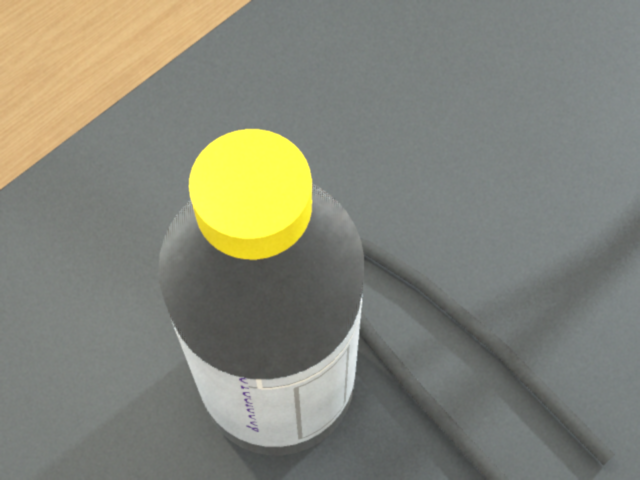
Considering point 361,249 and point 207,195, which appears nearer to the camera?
point 207,195

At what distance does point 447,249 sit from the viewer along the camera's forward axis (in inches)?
17.39

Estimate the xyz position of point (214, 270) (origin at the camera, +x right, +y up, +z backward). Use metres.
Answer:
(-0.028, -0.008, -0.282)

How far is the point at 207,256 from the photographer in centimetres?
28.1

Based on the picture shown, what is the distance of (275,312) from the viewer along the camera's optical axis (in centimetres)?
28.7

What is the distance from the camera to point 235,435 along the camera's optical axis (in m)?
0.39

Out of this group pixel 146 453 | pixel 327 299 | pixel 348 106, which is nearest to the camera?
pixel 327 299

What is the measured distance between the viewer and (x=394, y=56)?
480mm

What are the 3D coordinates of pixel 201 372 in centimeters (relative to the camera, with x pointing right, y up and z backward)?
(-3.7, -4.1, -33.5)

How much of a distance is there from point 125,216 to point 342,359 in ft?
0.49

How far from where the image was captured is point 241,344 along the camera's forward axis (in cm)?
29.5

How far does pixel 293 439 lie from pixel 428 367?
6.6cm

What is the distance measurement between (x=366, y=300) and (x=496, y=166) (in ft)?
0.27

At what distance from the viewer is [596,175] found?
0.46 m

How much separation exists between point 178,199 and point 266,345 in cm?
16.9

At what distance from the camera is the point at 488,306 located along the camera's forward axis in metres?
0.43

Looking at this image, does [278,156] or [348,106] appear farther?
[348,106]

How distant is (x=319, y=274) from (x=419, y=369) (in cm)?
14.4

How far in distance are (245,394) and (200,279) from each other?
58 mm

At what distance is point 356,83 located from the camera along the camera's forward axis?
474 mm

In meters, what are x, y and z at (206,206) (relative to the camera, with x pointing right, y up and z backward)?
(-0.028, 0.008, -0.261)

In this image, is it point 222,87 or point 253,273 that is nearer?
point 253,273

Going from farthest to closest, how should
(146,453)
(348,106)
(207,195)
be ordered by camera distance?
1. (348,106)
2. (146,453)
3. (207,195)
